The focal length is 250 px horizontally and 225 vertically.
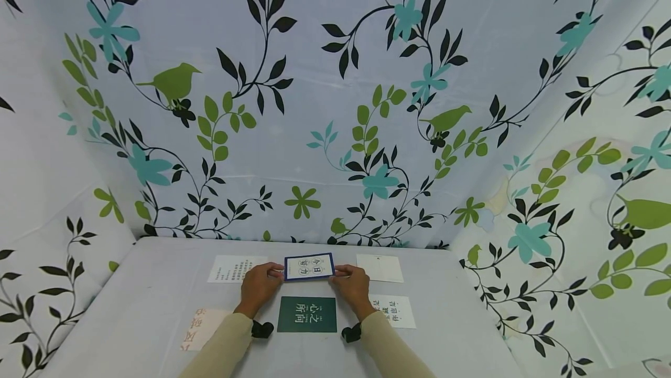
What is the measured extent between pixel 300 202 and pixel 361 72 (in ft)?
1.309

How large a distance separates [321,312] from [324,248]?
8.52 inches

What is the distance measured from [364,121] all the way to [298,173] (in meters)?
0.221

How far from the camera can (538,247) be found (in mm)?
604

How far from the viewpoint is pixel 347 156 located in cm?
62.8

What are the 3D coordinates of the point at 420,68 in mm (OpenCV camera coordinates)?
(161, -268, 507)

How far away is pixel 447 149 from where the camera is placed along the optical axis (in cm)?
64.5

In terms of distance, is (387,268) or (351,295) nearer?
(351,295)

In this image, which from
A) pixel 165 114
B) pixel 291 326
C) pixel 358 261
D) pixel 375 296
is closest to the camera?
pixel 165 114

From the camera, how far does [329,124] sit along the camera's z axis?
22.27 inches

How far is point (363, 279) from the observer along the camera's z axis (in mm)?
647

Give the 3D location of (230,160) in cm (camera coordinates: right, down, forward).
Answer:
(-25.9, -7.5, 59.8)

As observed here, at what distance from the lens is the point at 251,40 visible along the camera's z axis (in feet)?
1.464

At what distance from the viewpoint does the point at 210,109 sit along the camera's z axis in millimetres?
514

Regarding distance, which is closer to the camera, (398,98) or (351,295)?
(398,98)

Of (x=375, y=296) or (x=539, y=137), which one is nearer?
(x=539, y=137)

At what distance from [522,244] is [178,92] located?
2.853 ft

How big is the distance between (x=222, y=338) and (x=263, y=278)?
0.163 metres

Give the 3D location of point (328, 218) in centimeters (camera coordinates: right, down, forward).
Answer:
(-3.4, 10.2, 77.0)

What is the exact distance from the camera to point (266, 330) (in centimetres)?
54.1

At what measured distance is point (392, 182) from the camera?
0.703 meters

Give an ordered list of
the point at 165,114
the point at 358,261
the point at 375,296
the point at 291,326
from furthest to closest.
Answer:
the point at 358,261, the point at 375,296, the point at 291,326, the point at 165,114

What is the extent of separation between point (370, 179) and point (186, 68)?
0.477 meters
